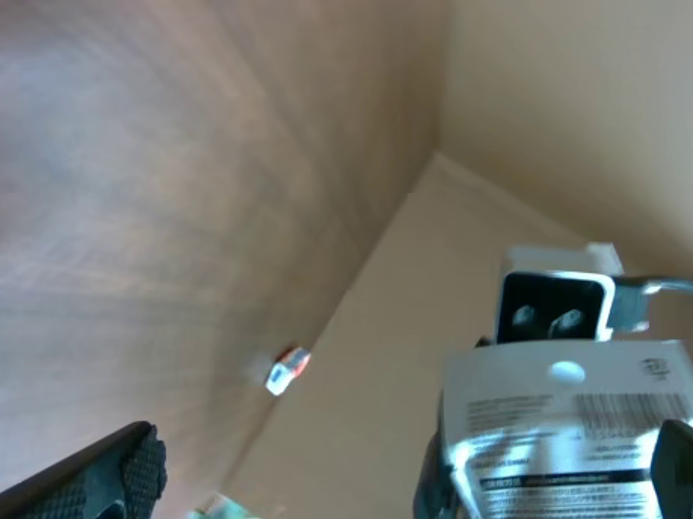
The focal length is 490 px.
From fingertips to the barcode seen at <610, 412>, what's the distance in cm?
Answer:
6.6
